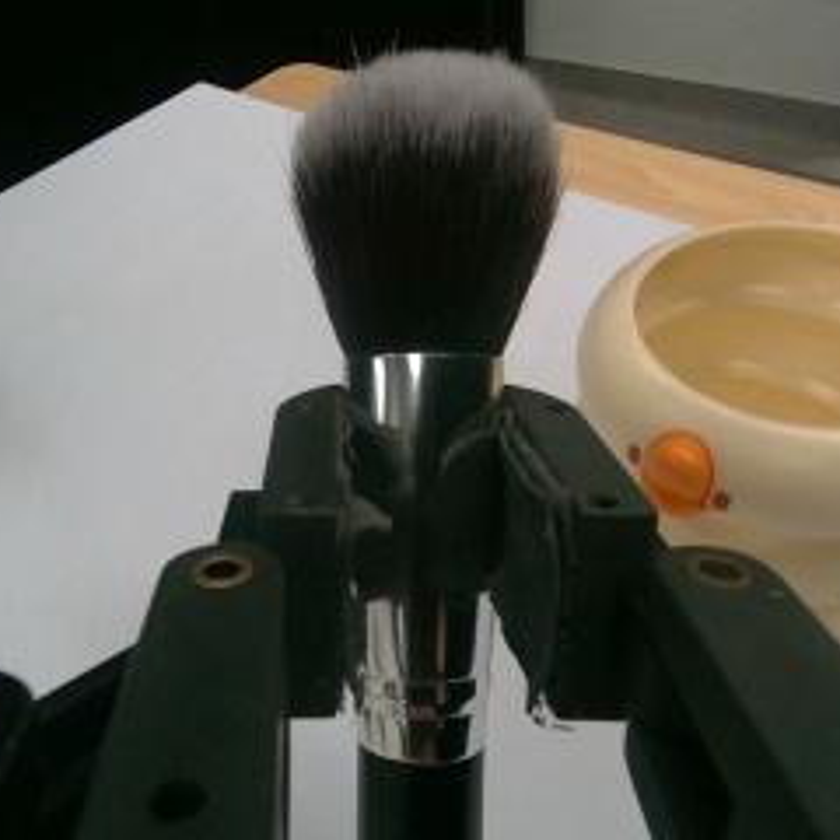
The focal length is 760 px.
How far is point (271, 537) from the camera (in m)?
0.076
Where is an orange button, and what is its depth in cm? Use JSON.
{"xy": [673, 474], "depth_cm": 17.8}
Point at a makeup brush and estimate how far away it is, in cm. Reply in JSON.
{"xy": [421, 351], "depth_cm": 9.3}
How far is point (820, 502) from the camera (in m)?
0.169
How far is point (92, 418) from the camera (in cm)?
35.9
